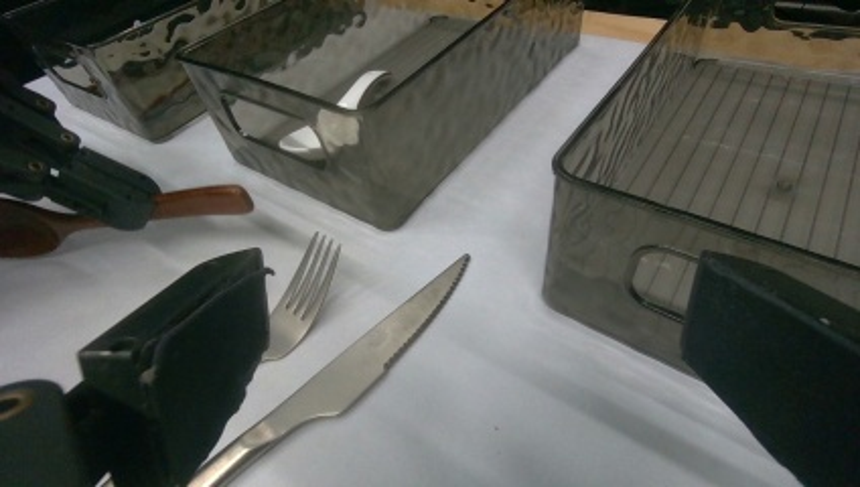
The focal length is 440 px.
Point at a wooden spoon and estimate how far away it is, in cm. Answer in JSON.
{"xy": [37, 228], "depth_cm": 24.4}
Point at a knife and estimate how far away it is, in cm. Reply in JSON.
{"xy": [329, 392], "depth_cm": 18.3}
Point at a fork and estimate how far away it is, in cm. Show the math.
Pixel: (291, 319)
Edges: (269, 360), (333, 242)
Span in pixels = √((333 - 269)² + (360 - 242)²) = 134 px
Actual span ≈ 6.1 cm
Distance = focal length · actual span / span in pixels = 440 · 6.1 / 134 = 20.0 cm
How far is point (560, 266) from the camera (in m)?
0.174
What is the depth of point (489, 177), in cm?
26.5
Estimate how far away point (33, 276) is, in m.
0.253
